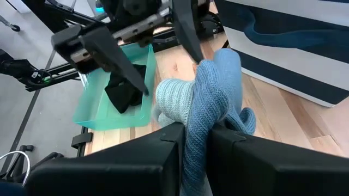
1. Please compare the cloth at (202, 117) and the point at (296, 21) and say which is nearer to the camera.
That would be the cloth at (202, 117).
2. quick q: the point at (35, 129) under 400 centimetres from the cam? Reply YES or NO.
YES
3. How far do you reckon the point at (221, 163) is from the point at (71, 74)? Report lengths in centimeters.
68.2 centimetres or so.
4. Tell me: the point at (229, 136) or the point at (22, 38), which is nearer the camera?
the point at (229, 136)
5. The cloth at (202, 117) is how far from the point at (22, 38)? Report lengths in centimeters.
Somewhere around 409.2 centimetres.
